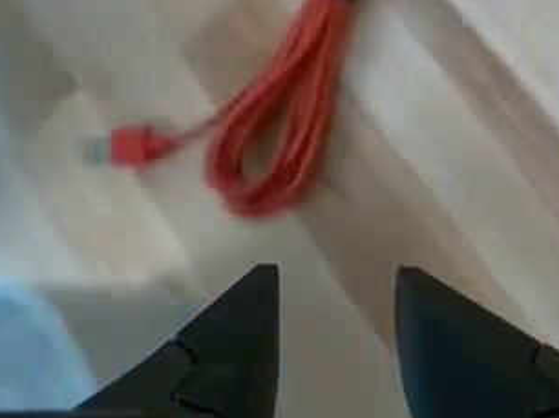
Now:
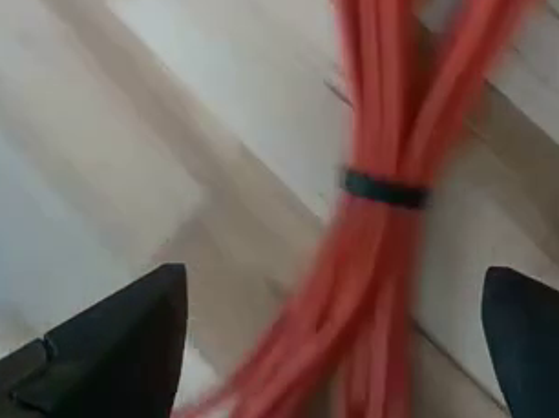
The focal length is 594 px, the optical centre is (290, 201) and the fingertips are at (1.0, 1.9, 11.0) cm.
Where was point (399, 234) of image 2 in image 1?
[336, 15]
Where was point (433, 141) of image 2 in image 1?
out of view
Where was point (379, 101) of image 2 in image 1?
out of view
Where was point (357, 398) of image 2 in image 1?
[299, 111]
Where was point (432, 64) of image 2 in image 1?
out of view
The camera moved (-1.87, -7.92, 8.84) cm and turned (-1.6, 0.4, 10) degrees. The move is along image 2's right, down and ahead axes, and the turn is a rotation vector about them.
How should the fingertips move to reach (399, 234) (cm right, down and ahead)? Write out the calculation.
Match in image 1: (336, 15)
Lens distortion: small
Corrected for the turn = (336, 15) rotated by (1.6, -0.4, -10) degrees = (298, -8)
Parallax in y = -8 - 234 = -242 px
Pixels from centre = -8 - 201 = -209 px
Depth = (focal length * move down - pixels from centre * move ahead) / parallax = (594 * (-7.92) - (-209) * 8.84) / (-242) = (-4704.48 - (-1847.56)) / (-242) = -2856.92 / (-242) = 11.8 cm
Right of the camera = (x - centre x) * depth / focal length = (399 - 290) * 11.8 / 594 = 2.2 cm
Down from the camera = (y - centre y) * depth / focal length = (234 - 201) * 11.8 / 594 = 0.7 cm
From the fingertips = (right, down, depth) - fingertips = (2.2, 0.7, 11.8) - (1.0, 1.9, 11.0) = (1.2, -1.2, 0.8) cm
Between the fingers? maybe
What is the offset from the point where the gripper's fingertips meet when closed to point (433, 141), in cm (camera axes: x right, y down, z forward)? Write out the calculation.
Match in image 1: out of view, so can't triangulate
Depth: about 11.3 cm
Right of the camera = (x - centre x) * depth / focal length = (433 - 290) * 11.3 / 594 = 2.7 cm
Down from the camera = (y - centre y) * depth / focal length = (141 - 201) * 11.3 / 594 = -1.1 cm
From the fingertips = (right, down, depth) - fingertips = (2.7, -1.1, 11.3) - (1.0, 1.9, 11.0) = (1.7, -3.0, 0.3) cm
Between the fingers? no
